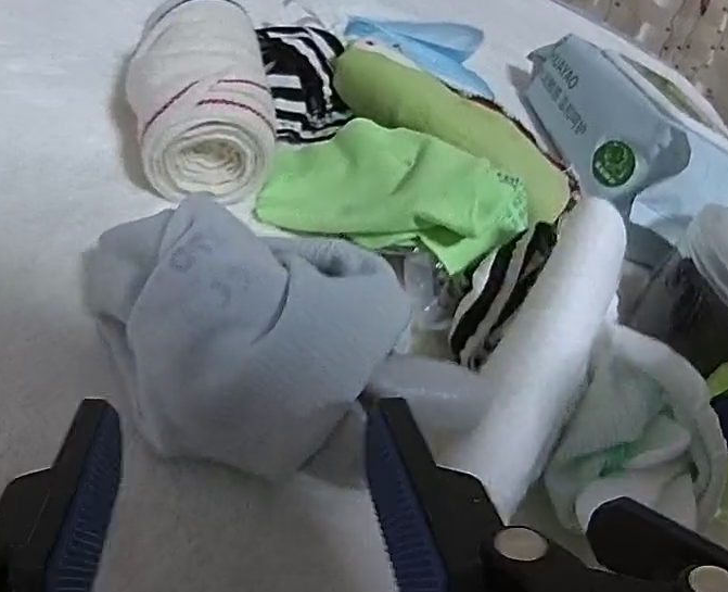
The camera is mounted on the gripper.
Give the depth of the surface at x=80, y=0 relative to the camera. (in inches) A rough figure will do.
11 inches

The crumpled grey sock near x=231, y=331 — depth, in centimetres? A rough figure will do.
14 centimetres

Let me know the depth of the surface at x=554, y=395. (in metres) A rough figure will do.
0.17 metres

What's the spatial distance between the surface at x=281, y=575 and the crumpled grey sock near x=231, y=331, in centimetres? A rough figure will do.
6 centimetres

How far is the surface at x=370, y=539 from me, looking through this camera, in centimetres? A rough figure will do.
16 centimetres

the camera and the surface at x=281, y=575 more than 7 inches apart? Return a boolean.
false

